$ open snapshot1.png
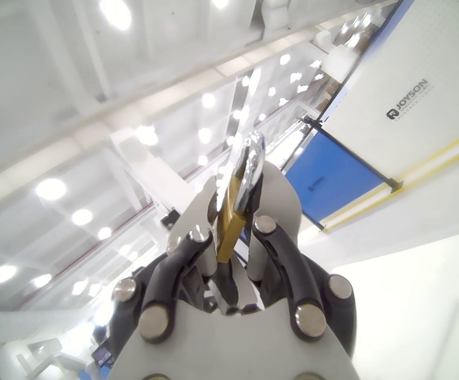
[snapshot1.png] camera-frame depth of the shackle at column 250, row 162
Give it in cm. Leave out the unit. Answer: 11
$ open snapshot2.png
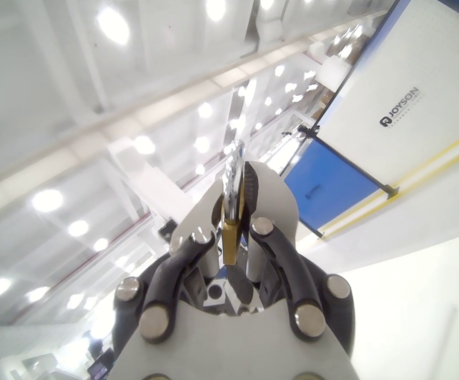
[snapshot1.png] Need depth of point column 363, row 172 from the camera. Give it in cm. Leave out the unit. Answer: 226
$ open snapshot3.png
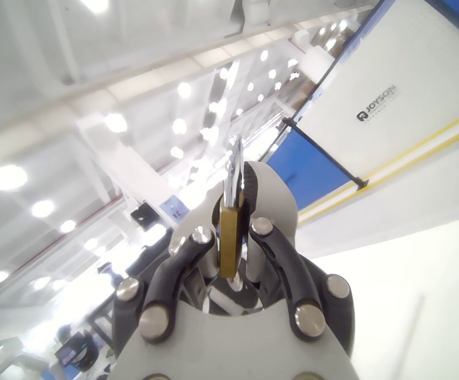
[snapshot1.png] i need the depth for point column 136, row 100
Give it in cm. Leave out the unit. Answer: 400
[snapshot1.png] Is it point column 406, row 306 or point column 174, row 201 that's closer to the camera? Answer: point column 406, row 306
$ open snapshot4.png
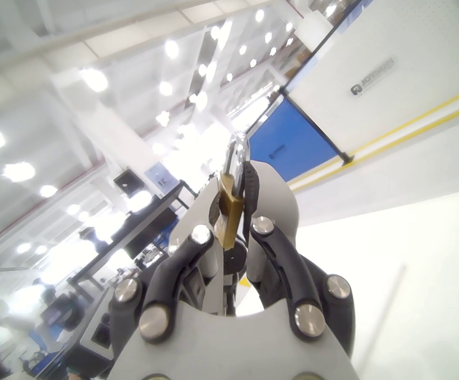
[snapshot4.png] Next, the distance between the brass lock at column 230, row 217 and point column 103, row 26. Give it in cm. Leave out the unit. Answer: 630
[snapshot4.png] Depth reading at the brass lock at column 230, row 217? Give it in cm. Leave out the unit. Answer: 13
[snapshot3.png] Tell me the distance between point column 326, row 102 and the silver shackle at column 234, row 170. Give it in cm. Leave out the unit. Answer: 239
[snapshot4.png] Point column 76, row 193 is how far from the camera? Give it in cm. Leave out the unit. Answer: 667
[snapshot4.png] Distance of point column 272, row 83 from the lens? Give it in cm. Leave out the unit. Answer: 806
